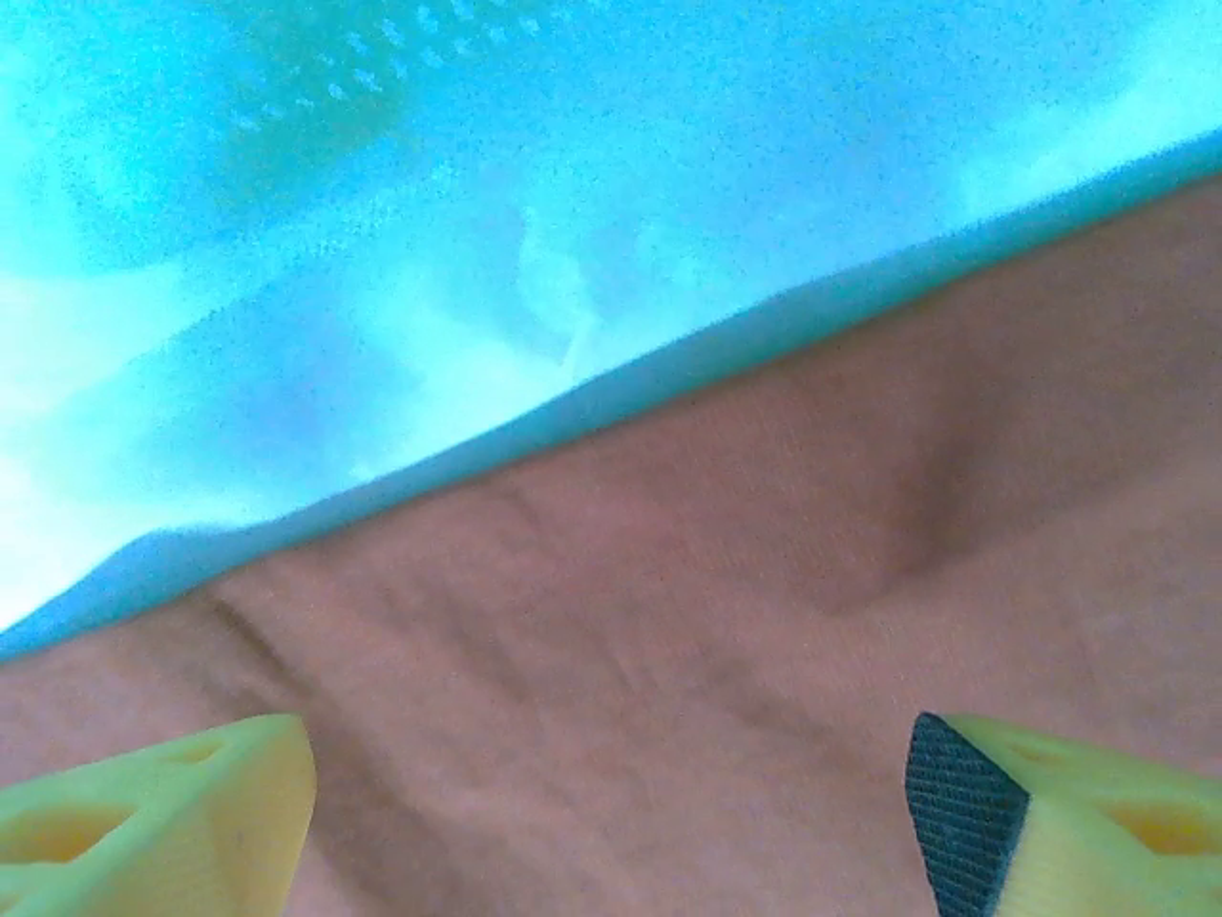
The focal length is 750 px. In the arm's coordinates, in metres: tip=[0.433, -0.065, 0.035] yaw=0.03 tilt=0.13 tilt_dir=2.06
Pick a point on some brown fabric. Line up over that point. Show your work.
Brown fabric: pixel (617, 677)
Going straight down, the gripper lands at: (624, 633)
Error right in the image ≈ -0.001 m
Error up in the image ≈ -0.008 m
Image right, in the arm's axes = (cos(yaw), sin(yaw)) = (cos(0.03), sin(0.03)) = (1.000, 0.030)
Image up, in the arm's axes = (-sin(yaw), cos(yaw)) = (-0.030, 1.000)
Move = error right × image right + error up × image up = -0.001 × (1.000, 0.030) + (-0.008) × (-0.030, 1.000) = (-0.001, -0.008) m
New position = tip + move = (0.433, -0.065) + (-0.001, -0.008) = (0.432, -0.073) m
Length of the move = √((-0.001)² + (-0.008)²) = 0.008 m
Already lined up (within 0.02 m)? 0.008 < 0.02, so yes
